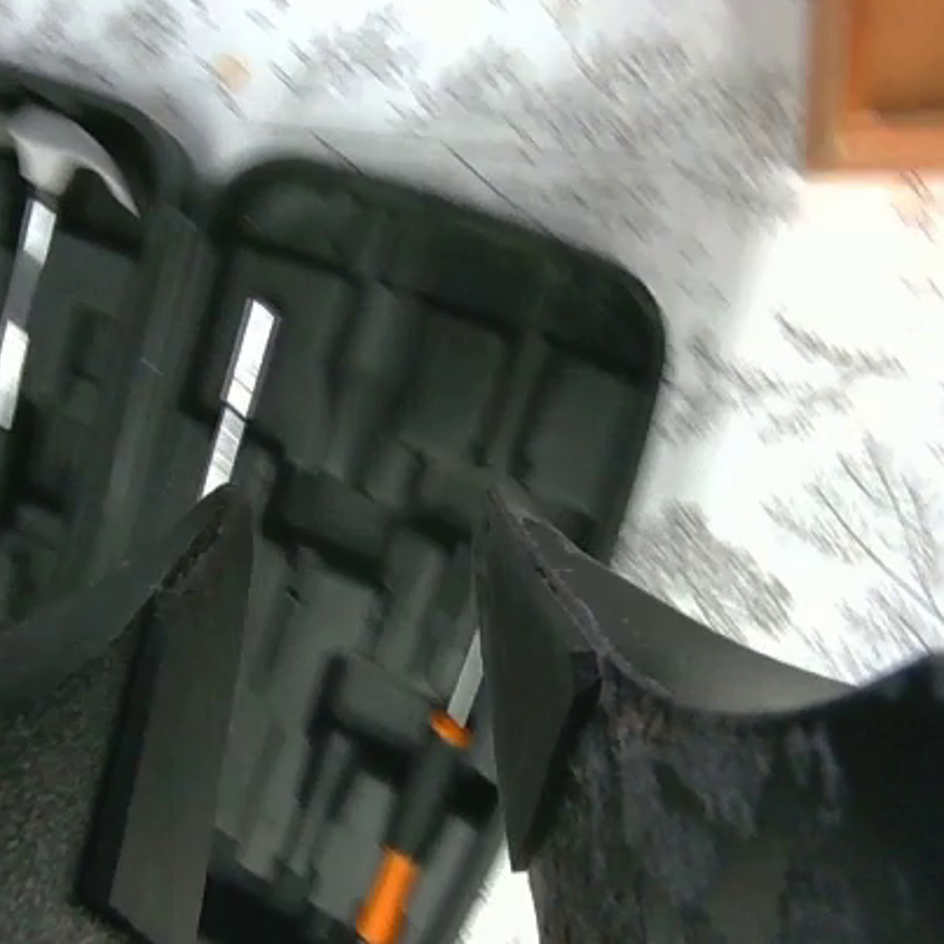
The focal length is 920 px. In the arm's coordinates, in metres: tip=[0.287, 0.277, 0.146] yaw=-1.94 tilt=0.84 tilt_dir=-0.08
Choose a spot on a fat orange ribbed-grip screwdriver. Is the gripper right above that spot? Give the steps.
Fat orange ribbed-grip screwdriver: at (420, 809)
Where the gripper would land: (492, 429)
Gap right in the picture ~ -0.022 m
Gap up in the picture ~ -0.115 m
Picture right, in the arm's axes = (cos(yaw), sin(yaw)) = (cos(-1.94), sin(-1.94)) = (-0.361, -0.933)
Picture up, in the arm's axes = (-sin(yaw), cos(yaw)) = (0.933, -0.361)
Move = gap right * picture right + gap up * picture up = -0.022 * (-0.361, -0.933) + (-0.115) * (0.933, -0.361) = (-0.099, 0.062) m
New position = tip + move = (0.287, 0.277) + (-0.099, 0.062) = (0.188, 0.339) m
Distance to move = sqrt((-0.099)**2 + 0.062**2) = 0.117 m
Lined up (within 0.02 m)? 0.117 >= 0.02, so no
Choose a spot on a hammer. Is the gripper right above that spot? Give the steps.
Hammer: at (52, 146)
Where the gripper would land: (492, 429)
Gap right in the picture ~ -0.141 m
Gap up in the picture ~ 0.087 m
Picture right, in the arm's axes = (cos(yaw), sin(yaw)) = (cos(-1.94), sin(-1.94)) = (-0.361, -0.933)
Picture up, in the arm's axes = (-sin(yaw), cos(yaw)) = (0.933, -0.361)
Move = gap right * picture right + gap up * picture up = -0.141 * (-0.361, -0.933) + 0.087 * (0.933, -0.361) = (0.132, 0.100) m
New position = tip + move = (0.287, 0.277) + (0.132, 0.100) = (0.419, 0.377) m
Distance to move = sqrt(0.132**2 + 0.100**2) = 0.166 m
Lined up (within 0.02 m)? 0.166 >= 0.02, so no
